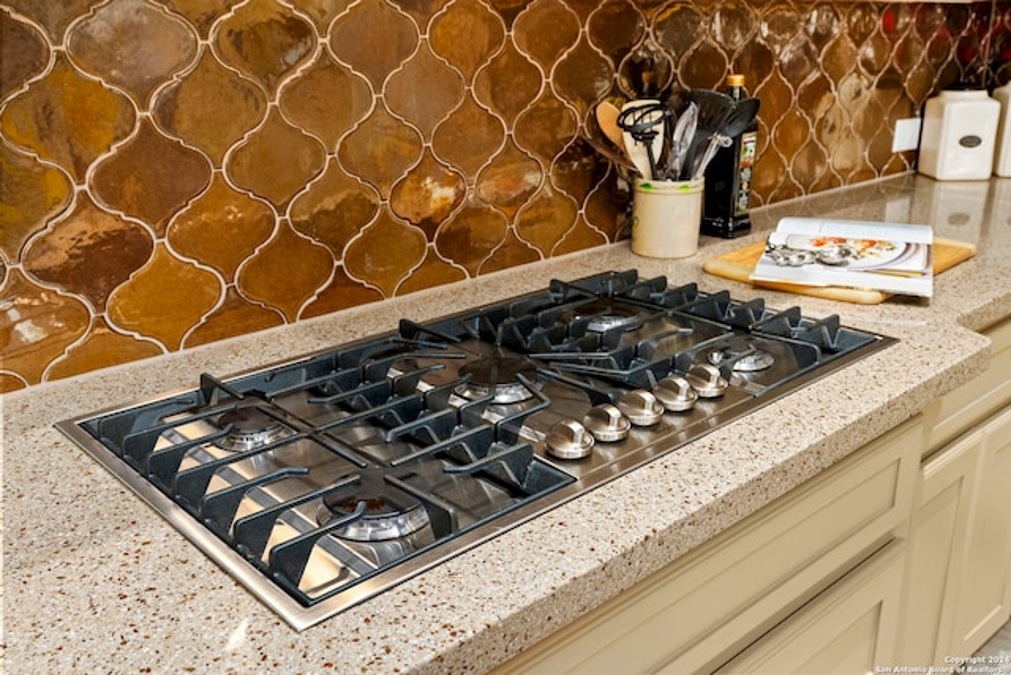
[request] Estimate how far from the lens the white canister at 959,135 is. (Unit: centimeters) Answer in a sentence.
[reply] The z-distance from the camera to the white canister at 959,135 is 339.4 cm.
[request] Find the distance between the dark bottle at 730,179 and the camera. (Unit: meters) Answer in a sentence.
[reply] In this image, the depth of the dark bottle at 730,179 is roughly 2.813 m.
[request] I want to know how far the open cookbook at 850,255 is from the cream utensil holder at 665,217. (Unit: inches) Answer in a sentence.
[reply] The open cookbook at 850,255 and the cream utensil holder at 665,217 sit about 13.4 in from each other.
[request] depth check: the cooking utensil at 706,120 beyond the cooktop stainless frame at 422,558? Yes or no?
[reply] Yes
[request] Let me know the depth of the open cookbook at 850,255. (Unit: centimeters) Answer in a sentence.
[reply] Seen from the camera, the open cookbook at 850,255 lies at a depth of 255.5 cm.
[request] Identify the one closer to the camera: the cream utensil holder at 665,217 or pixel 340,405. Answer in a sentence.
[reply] When the cream utensil holder at 665,217 and pixel 340,405 are compared by distance to the camera, the closer is pixel 340,405.
